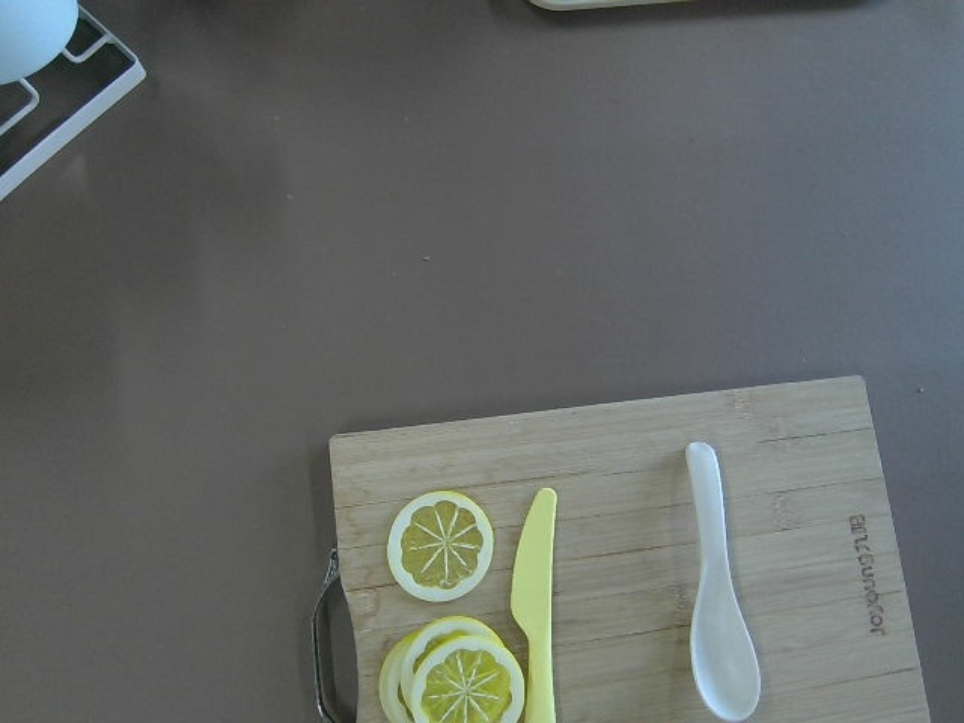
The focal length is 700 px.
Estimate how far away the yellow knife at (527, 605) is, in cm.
38.5
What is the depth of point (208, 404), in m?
0.40
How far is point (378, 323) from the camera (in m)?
0.42
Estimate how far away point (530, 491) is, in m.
0.40
